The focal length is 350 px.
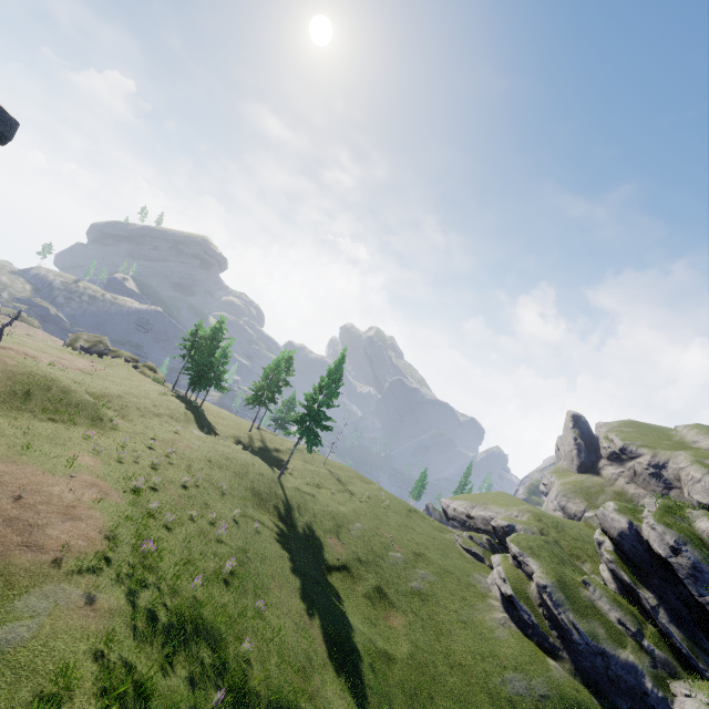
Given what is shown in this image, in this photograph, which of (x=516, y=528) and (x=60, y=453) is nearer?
(x=60, y=453)

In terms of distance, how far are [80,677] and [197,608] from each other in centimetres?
712

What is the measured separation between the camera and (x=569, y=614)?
2889cm

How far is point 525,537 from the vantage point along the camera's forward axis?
37.3 meters

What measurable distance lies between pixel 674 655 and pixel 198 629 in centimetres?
3467

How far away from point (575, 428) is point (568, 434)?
1843 mm

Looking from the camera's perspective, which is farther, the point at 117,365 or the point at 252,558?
the point at 117,365

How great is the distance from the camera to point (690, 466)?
49875mm

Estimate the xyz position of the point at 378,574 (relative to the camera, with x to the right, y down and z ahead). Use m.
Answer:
(2.08, 19.23, 31.00)

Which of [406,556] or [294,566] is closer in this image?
[294,566]

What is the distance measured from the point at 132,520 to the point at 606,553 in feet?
130

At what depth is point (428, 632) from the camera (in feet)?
89.0

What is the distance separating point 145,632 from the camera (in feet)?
40.1

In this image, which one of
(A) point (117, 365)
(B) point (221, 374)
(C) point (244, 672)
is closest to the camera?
(C) point (244, 672)

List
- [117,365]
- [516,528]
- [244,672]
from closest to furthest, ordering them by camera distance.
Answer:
[244,672], [516,528], [117,365]

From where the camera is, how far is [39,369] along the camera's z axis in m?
27.5

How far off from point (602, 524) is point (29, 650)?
42.6m

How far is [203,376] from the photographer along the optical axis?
5056 cm

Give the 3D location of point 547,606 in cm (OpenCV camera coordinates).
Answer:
(1660, 2164, 3044)

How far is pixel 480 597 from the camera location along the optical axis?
1294 inches

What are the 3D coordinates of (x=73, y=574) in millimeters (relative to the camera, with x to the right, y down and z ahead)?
(-9803, 7676, 12375)

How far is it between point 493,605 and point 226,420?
40.4m

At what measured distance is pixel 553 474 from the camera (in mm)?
67125
